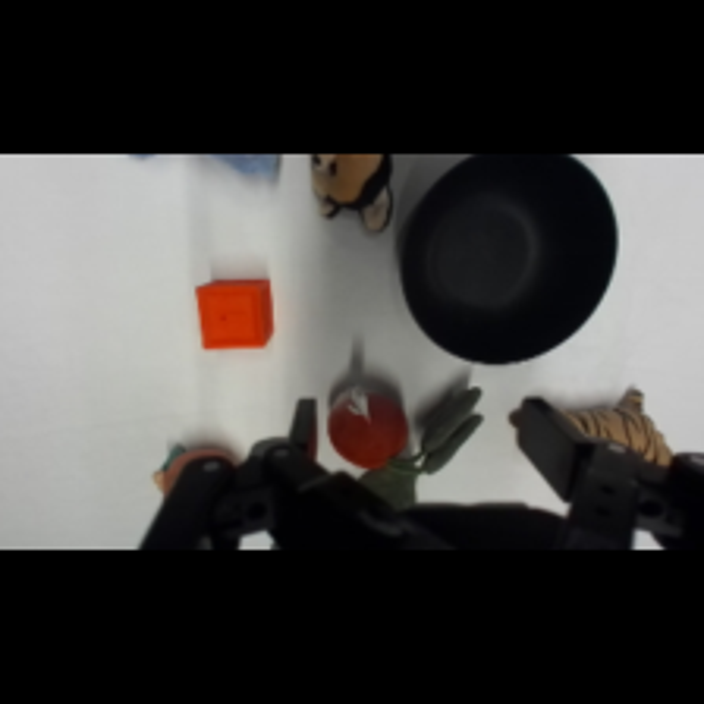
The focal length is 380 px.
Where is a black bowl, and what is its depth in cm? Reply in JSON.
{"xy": [507, 259], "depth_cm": 36.7}
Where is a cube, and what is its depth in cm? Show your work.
Position in the image: (234, 312)
Edges: (235, 284), (235, 347)
Size in pixels = 347 − 284 = 63 px
Actual size ≈ 5.6 cm
Distance = focal length × actual size ÷ size in pixels = 380 × 5.6 ÷ 63 = 33.8 cm
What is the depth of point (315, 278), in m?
0.373
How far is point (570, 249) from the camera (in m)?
0.339
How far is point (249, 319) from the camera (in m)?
0.333
